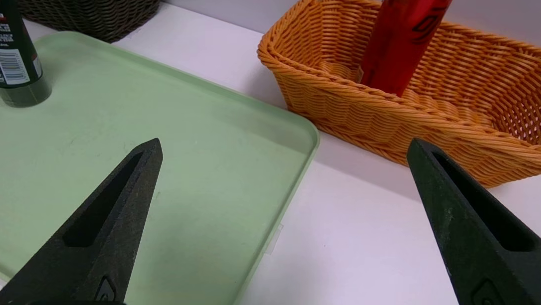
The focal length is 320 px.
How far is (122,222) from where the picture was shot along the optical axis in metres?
0.080

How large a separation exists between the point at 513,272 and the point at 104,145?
0.327 meters

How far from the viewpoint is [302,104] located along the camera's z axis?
340mm

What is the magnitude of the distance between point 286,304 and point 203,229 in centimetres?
8.7

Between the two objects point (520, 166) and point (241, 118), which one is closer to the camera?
point (520, 166)

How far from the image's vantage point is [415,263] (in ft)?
0.873

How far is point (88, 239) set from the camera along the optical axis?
0.075 meters

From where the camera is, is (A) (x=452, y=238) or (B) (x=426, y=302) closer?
(A) (x=452, y=238)

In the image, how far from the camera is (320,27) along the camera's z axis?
0.416 metres

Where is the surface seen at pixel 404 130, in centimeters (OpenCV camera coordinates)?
(12.0, -1.9, 29.6)

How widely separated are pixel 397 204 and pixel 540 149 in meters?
0.113

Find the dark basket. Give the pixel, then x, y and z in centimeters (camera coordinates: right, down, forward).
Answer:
(94, 6), at (-21.2, -17.6, 38.2)

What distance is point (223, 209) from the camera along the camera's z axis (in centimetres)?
27.7

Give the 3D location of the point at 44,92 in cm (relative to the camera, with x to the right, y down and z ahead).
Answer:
(-24.7, -6.5, 34.1)

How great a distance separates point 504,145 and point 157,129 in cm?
30.7

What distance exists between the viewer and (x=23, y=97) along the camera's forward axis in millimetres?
326

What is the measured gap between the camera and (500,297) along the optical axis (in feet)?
0.225

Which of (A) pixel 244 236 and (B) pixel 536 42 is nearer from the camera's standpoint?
(A) pixel 244 236
